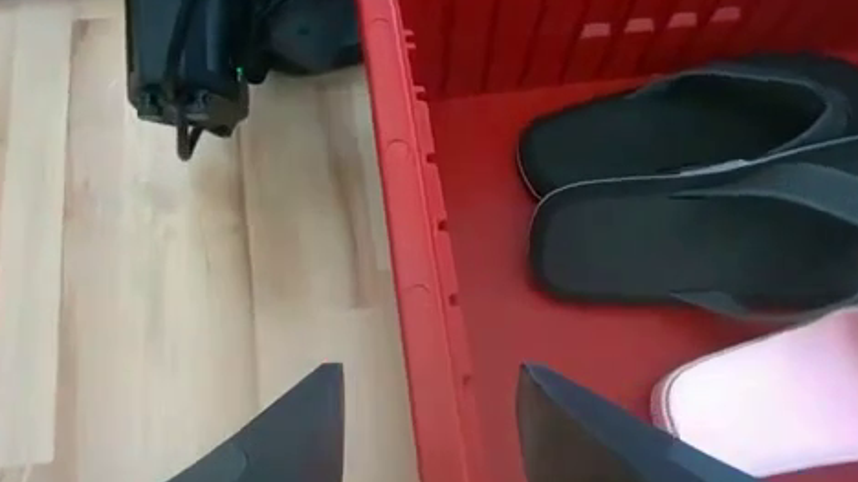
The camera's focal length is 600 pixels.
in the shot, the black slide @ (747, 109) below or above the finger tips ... above
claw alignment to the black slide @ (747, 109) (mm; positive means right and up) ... +256, +21
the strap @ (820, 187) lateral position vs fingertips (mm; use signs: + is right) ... +245
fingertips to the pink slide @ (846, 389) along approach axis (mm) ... 221
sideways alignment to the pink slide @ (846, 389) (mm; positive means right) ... +273
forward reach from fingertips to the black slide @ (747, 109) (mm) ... 357
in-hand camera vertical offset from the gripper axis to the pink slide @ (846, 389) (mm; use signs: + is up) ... -134
